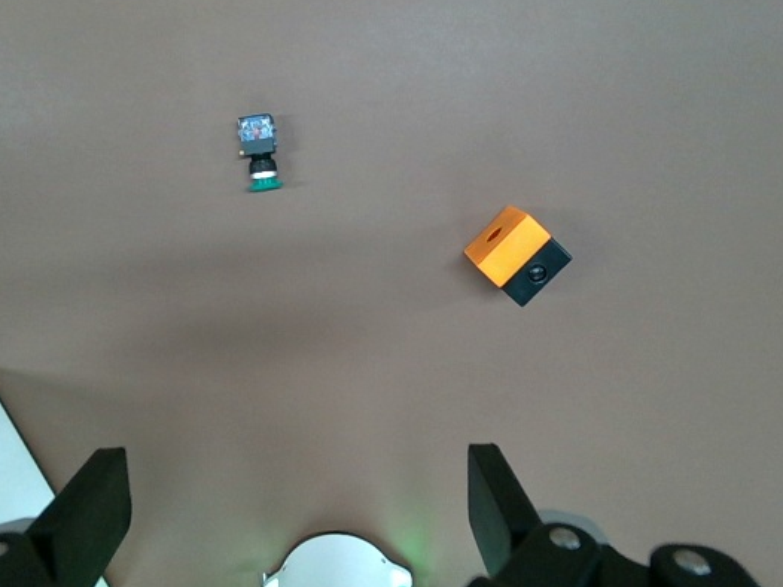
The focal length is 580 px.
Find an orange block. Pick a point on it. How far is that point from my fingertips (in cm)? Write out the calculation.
Where the fingertips would meet: pixel (299, 455), depth ≈ 16.4 cm
Orange block: pixel (514, 236), depth ≈ 56.8 cm
Forward = object depth − fingertip depth = 56.8 − 16.4 = 40.4 cm
Right of the fingertips ≈ 18.6 cm
Down from the fingertips ≈ -6.9 cm
Distance = √(forward² + right² + down²) = √(40.4² + 18.6² + (-6.9)²) = 45.0 cm
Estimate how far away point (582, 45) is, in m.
0.60
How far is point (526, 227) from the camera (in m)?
0.57
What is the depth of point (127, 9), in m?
0.60
